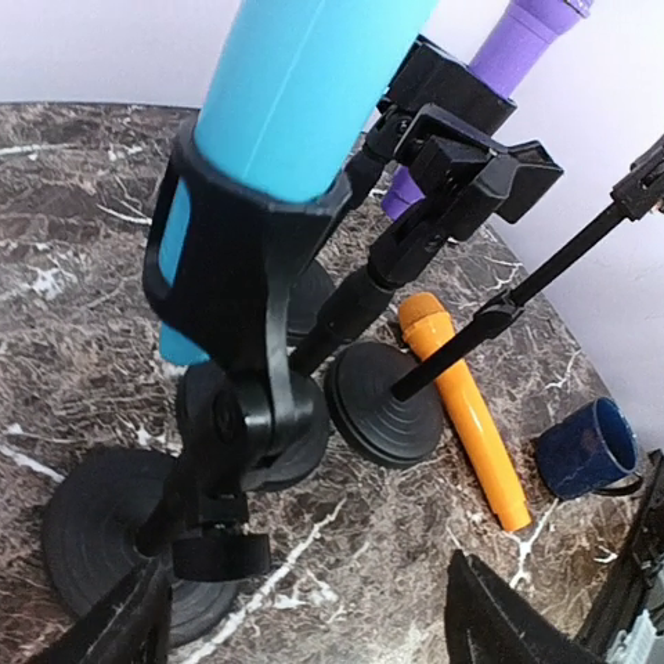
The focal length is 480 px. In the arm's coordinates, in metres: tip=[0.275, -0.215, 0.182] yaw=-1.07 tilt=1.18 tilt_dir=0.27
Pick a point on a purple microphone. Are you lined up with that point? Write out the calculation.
Purple microphone: pixel (527, 28)
Spot straight below the gripper: (145, 623)
Error right in the picture ≈ 0.093 m
Error up in the picture ≈ 0.262 m
Picture right, in the arm's axes = (cos(yaw), sin(yaw)) = (cos(-1.07), sin(-1.07)) = (0.480, -0.877)
Picture up, in the arm's axes = (-sin(yaw), cos(yaw)) = (0.877, 0.480)
Move = error right * picture right + error up * picture up = 0.093 * (0.480, -0.877) + 0.262 * (0.877, 0.480) = (0.274, 0.044) m
Target = tip + move = (0.275, -0.215) + (0.274, 0.044) = (0.549, -0.171) m
Length of the move = sqrt(0.274^2 + 0.044^2) = 0.278 m
Lined up (within 0.02 m)? 0.278 >= 0.02, so no
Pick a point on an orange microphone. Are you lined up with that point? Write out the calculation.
Orange microphone: pixel (426, 324)
Spot straight below the gripper: (145, 623)
Error right in the picture ≈ 0.197 m
Error up in the picture ≈ 0.254 m
Picture right, in the arm's axes = (cos(yaw), sin(yaw)) = (cos(-1.07), sin(-1.07)) = (0.480, -0.877)
Picture up, in the arm's axes = (-sin(yaw), cos(yaw)) = (0.877, 0.480)
Move = error right * picture right + error up * picture up = 0.197 * (0.480, -0.877) + 0.254 * (0.877, 0.480) = (0.317, -0.051) m
Target = tip + move = (0.275, -0.215) + (0.317, -0.051) = (0.592, -0.266) m
Length of the move = sqrt(0.317^2 + (-0.051)^2) = 0.321 m
Lined up (within 0.02 m)? 0.321 >= 0.02, so no
